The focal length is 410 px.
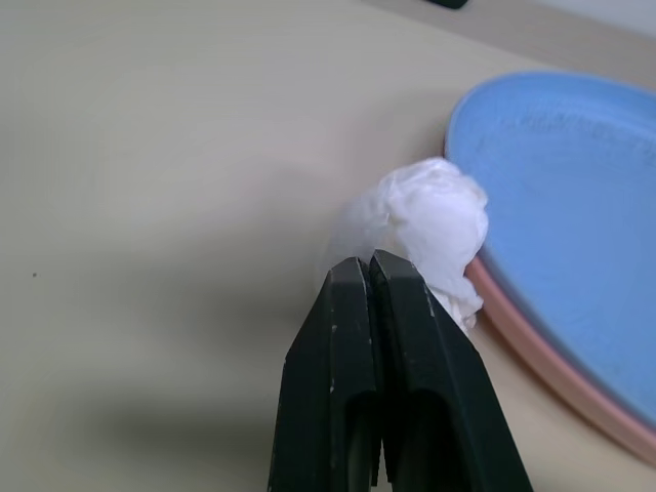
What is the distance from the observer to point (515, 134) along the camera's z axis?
20.3 cm

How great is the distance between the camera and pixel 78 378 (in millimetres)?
109

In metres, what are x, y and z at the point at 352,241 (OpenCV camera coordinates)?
(0.007, -0.001, 0.113)

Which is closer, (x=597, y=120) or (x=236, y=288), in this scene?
(x=236, y=288)

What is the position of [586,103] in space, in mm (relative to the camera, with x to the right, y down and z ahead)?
(143, -78, 222)

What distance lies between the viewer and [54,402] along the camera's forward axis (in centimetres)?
10.4

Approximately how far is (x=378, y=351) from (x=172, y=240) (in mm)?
101

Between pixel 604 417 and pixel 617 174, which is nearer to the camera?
pixel 604 417

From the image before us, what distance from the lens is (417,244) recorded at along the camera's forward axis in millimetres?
106

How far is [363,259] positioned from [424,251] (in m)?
0.016

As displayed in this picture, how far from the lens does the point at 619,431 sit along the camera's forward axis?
0.117 metres

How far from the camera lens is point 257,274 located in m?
0.139

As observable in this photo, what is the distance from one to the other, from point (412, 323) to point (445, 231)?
0.150 feet

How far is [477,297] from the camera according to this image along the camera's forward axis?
11.0 cm

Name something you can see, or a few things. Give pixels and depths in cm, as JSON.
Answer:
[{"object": "white paper wad", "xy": [432, 230], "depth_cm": 10.6}]

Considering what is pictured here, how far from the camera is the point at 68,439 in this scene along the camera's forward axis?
9.9 cm

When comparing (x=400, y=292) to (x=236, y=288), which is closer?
(x=400, y=292)
